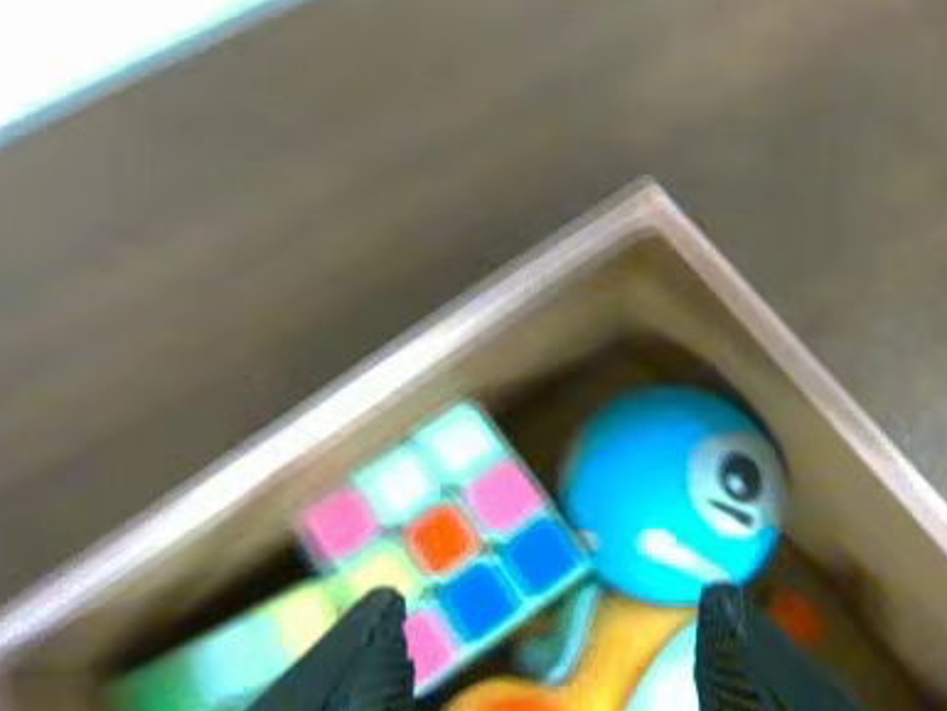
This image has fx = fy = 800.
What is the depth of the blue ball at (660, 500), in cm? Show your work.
Real span ~ 5.4 cm
Edges: (585, 538), (772, 444)
Span in pixels = sqrt((772 - 585)**2 + (538 - 444)**2) = 209 px
Depth = focal length * real span / span in pixels = 800 * 5.4 / 209 = 20.7 cm
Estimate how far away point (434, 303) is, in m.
0.295
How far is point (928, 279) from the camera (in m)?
0.293
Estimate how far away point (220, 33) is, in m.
0.344
